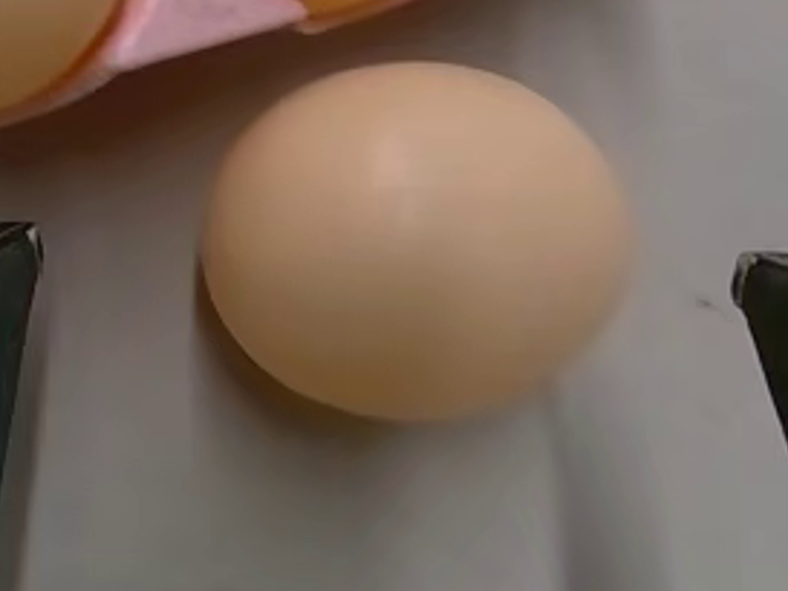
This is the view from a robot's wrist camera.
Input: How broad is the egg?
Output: approximately 1.7 inches
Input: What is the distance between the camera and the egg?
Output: approximately 4.1 inches
